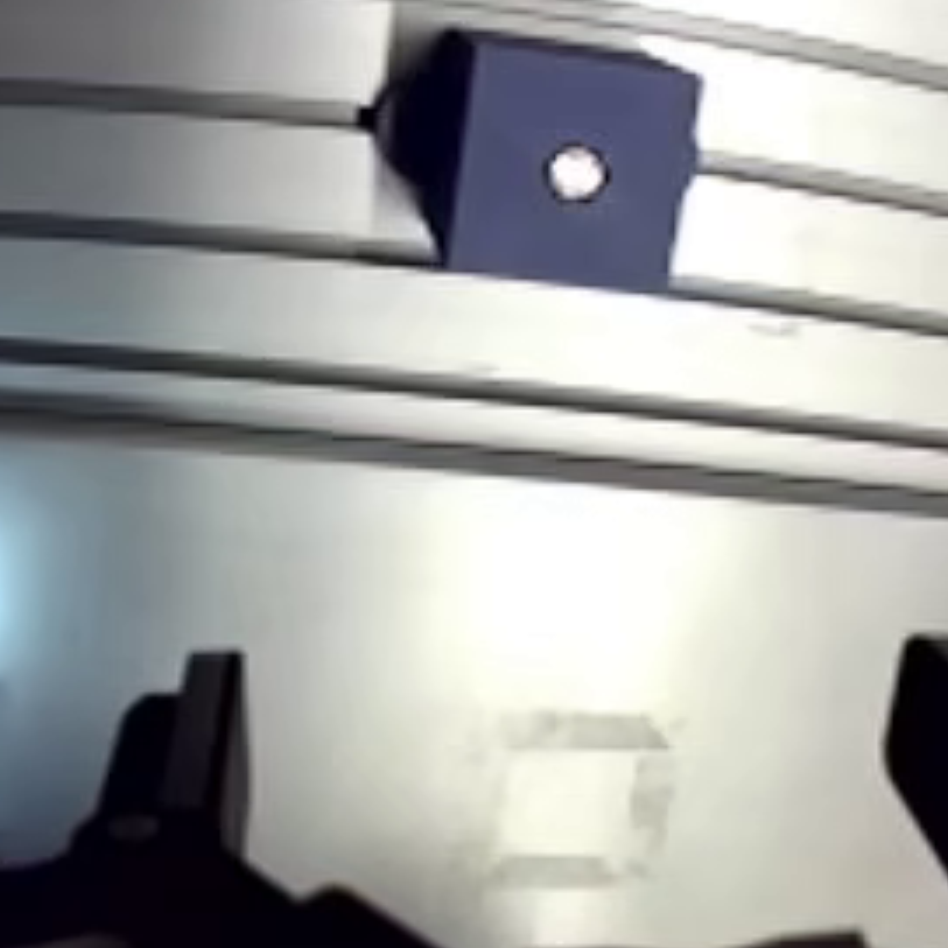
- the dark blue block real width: 74 mm
